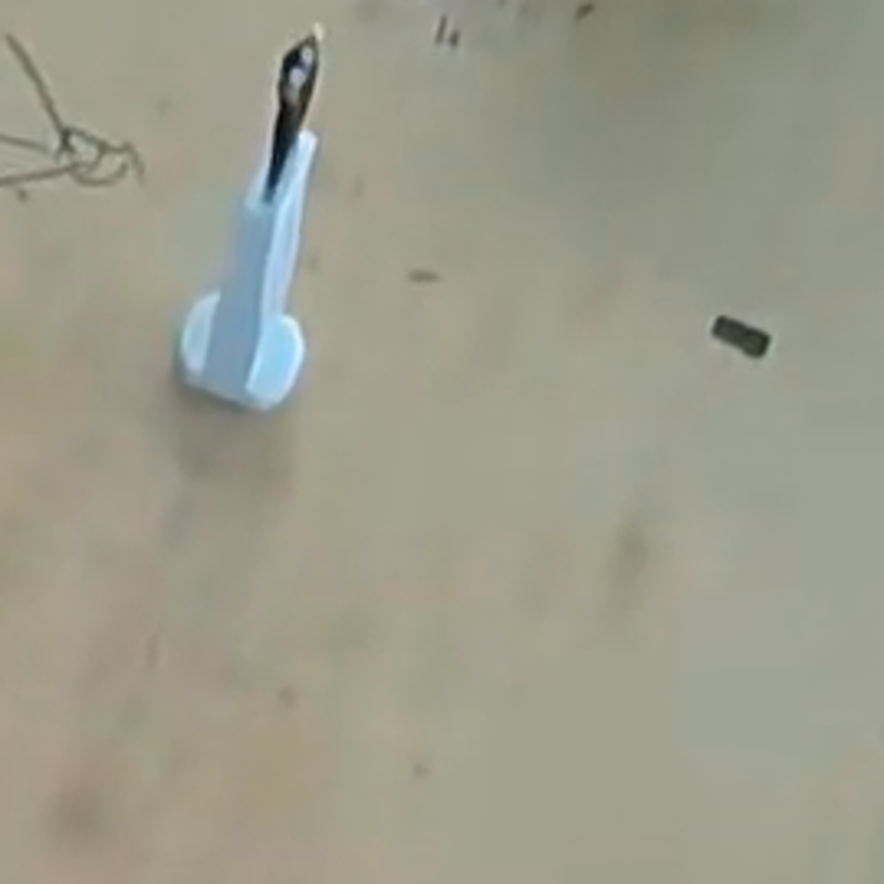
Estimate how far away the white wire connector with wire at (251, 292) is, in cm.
42.7
